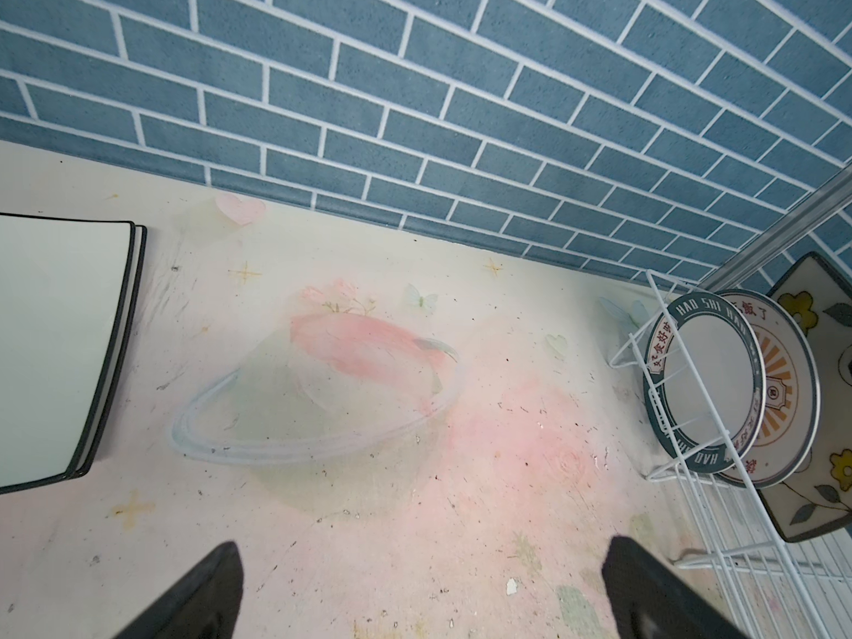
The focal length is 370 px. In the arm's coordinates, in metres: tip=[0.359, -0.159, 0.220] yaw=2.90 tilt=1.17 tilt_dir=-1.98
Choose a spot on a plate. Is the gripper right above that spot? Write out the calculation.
Plate: at (777, 453)
Where the gripper would land: (302, 622)
Offset right in the image ≈ 0.403 m
Offset up in the image ≈ 0.122 m
Image right, in the arm's axes = (cos(yaw), sin(yaw)) = (cos(2.90), sin(2.90)) = (-0.971, 0.239)
Image up, in the arm's axes = (-sin(yaw), cos(yaw)) = (-0.239, -0.971)
Move = offset right × image right + offset up × image up = 0.403 × (-0.971, 0.239) + 0.122 × (-0.239, -0.971) = (-0.420, -0.022) m
Goal = tip + move = (0.359, -0.159) + (-0.420, -0.022) = (-0.061, -0.181) m
Length of the move = √((-0.420)² + (-0.022)²) = 0.421 m
Lined up (within 0.02 m)? 0.421 ≥ 0.02, so no
